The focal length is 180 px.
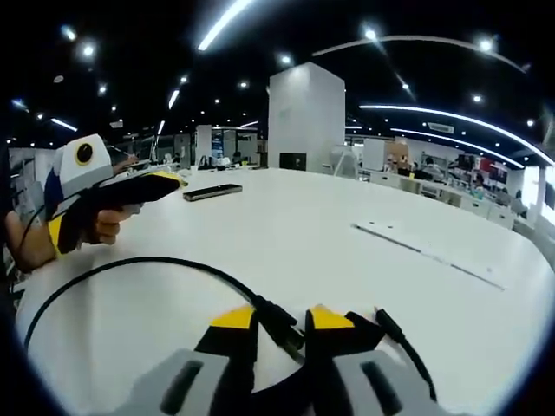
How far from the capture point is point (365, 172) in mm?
2016

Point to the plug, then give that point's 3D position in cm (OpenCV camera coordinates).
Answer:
(388, 328), at (7.7, 7.5, 9.6)

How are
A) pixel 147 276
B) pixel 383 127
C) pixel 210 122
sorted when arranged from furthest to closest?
pixel 210 122
pixel 383 127
pixel 147 276

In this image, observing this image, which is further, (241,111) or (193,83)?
(241,111)

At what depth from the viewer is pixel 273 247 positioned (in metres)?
0.215

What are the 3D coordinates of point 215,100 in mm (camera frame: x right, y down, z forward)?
(-1694, -3224, 3852)

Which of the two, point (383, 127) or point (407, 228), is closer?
point (407, 228)

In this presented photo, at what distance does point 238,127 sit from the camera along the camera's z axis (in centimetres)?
524.5

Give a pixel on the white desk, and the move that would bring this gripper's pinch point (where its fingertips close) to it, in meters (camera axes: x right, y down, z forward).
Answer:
(329, 217), offset (0.078, -0.063, 0.188)

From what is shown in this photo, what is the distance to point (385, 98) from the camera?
3092 millimetres

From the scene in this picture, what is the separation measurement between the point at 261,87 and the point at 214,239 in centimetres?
446.1

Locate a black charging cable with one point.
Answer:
(153, 260)

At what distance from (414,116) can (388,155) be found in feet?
11.818

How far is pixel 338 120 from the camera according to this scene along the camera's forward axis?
2.623 meters

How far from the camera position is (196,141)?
5002 mm

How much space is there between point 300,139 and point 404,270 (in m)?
2.612

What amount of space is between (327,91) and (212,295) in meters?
3.152

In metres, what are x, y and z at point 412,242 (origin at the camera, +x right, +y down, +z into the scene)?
(0.199, 0.031, 0.220)

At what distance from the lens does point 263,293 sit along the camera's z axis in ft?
0.465

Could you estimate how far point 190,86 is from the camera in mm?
2867

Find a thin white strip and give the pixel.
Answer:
(424, 251)
